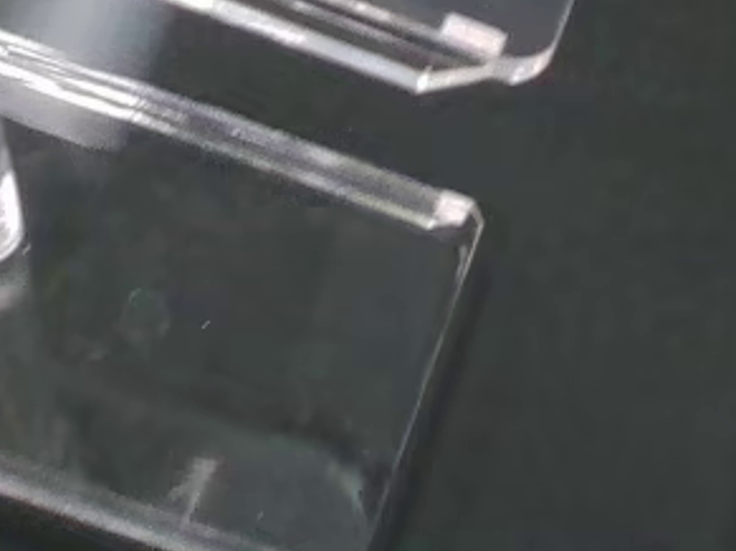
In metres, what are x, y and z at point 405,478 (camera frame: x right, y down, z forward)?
(0.008, 0.043, 0.331)

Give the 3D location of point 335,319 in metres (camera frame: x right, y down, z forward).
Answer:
(-0.007, 0.010, 0.343)

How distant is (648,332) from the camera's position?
35.2 centimetres

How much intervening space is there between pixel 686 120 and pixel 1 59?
0.536 feet

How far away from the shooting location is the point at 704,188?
370 mm

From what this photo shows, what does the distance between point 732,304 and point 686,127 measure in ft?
0.158

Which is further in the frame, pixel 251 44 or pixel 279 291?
pixel 251 44

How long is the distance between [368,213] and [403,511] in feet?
0.229

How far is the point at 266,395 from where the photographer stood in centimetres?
33.4

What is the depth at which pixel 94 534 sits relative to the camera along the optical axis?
1.045ft

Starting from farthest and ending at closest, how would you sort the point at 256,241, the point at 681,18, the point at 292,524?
1. the point at 681,18
2. the point at 256,241
3. the point at 292,524

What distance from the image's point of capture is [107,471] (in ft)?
1.063

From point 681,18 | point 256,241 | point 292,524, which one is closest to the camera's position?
point 292,524

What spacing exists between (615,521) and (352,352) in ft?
0.221

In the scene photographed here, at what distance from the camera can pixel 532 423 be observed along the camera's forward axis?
1.113 ft

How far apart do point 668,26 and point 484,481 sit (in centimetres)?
13.3

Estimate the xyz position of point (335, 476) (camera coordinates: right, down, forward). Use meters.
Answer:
(-0.007, 0.042, 0.329)

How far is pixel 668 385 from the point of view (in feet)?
1.139

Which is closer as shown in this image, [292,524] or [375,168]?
[292,524]

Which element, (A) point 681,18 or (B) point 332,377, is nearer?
(B) point 332,377

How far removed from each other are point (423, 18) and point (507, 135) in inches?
8.47

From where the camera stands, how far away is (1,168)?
306mm

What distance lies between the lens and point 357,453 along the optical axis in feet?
1.088
